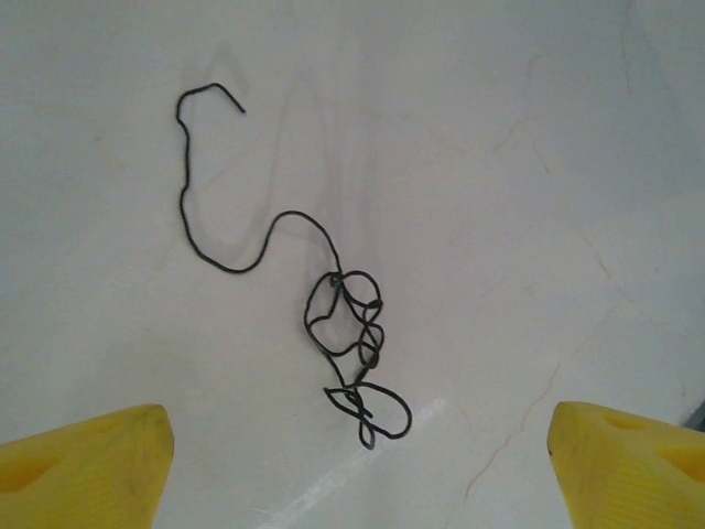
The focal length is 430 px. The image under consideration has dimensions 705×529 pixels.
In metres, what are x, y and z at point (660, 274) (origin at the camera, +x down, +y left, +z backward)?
(0.008, -0.219, -0.306)

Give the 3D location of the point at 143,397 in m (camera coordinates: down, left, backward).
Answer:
(0.050, 0.079, -0.163)

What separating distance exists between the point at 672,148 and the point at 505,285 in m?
0.222

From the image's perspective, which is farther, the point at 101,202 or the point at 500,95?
the point at 500,95

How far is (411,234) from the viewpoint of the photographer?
22.6cm

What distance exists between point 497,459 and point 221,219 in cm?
18.1

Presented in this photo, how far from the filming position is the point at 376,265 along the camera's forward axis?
0.214m

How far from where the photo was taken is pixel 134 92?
0.182 meters

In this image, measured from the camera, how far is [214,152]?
0.191m

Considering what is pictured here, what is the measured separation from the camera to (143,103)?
18.3cm

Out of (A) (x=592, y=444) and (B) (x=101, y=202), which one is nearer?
(A) (x=592, y=444)

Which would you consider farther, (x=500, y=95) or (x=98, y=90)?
(x=500, y=95)

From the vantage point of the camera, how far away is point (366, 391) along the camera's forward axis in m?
0.200

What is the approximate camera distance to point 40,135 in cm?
16.5

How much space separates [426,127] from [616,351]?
0.185m

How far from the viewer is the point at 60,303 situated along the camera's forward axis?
0.516 feet

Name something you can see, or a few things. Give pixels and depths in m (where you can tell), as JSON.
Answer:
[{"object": "white table", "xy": [496, 165], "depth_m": 0.260}, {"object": "knotted cable", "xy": [350, 353]}]

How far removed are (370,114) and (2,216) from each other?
0.548 feet
